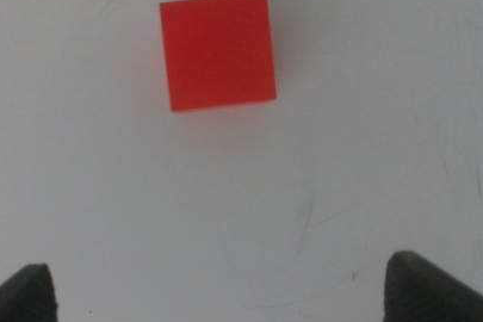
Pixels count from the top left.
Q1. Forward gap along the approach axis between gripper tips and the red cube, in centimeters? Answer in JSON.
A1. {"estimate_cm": 14.3}

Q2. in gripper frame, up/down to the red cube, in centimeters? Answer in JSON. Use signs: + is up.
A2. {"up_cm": 3.1}

